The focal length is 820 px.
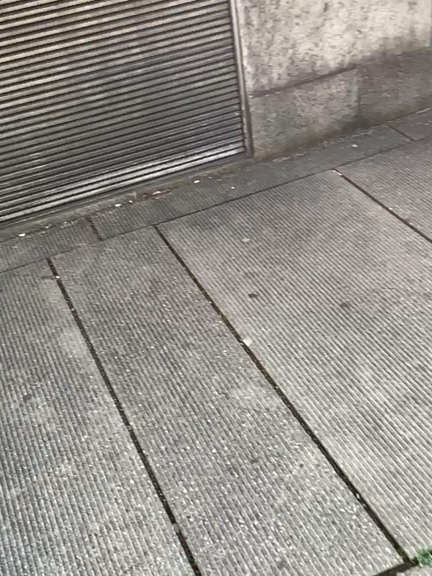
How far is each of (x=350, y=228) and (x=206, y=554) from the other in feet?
4.55

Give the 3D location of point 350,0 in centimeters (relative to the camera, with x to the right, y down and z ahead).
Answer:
(50, -108, 309)

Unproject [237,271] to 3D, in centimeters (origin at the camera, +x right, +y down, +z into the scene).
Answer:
(7, -5, 266)

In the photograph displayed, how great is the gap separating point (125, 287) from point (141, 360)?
412 millimetres

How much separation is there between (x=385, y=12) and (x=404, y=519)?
6.96 feet

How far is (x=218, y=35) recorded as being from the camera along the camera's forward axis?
2980mm

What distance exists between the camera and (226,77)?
3083mm

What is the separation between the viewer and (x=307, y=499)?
72.2 inches

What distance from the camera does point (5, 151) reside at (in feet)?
9.59

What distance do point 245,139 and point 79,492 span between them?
5.62 ft

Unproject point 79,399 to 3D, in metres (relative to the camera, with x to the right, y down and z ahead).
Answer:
(-0.37, 0.30, 2.24)

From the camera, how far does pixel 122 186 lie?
3.12 m

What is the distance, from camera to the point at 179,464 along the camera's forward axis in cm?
198

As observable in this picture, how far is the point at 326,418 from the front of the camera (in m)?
2.04

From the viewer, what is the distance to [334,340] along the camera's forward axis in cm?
229

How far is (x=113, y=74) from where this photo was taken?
2929 millimetres
